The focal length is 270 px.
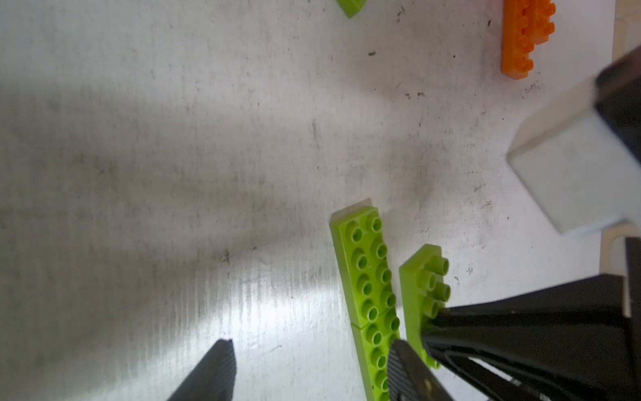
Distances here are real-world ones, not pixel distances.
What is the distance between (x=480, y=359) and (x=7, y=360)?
0.18m

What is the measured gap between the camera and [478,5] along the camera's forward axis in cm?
23.1

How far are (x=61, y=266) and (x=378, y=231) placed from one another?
0.14 m

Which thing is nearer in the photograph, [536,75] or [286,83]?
[286,83]

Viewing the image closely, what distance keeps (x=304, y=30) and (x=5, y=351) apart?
0.568 feet

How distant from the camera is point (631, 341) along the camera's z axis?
9.8 centimetres

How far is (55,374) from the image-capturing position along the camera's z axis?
9.4cm

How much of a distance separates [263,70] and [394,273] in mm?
146

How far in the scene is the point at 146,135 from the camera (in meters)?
0.11

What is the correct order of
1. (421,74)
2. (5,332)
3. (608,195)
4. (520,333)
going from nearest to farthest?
(608,195)
(5,332)
(520,333)
(421,74)

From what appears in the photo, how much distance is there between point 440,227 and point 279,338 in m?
0.15

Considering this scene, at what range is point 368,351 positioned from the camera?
0.17 meters

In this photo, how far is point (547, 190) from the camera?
0.234ft

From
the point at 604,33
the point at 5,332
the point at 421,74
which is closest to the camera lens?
the point at 5,332

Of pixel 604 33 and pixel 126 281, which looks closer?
pixel 126 281

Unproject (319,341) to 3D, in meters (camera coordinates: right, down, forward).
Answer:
(-0.001, 0.078, 0.159)

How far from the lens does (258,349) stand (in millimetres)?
138

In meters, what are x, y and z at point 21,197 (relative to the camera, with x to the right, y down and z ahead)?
(-0.101, -0.001, 0.087)

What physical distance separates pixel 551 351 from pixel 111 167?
180 mm

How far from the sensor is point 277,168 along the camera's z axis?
13.8 cm

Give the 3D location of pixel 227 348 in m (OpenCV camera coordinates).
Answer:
(-0.031, 0.046, 0.089)

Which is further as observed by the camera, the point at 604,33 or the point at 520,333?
the point at 604,33

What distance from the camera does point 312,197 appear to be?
0.15 meters
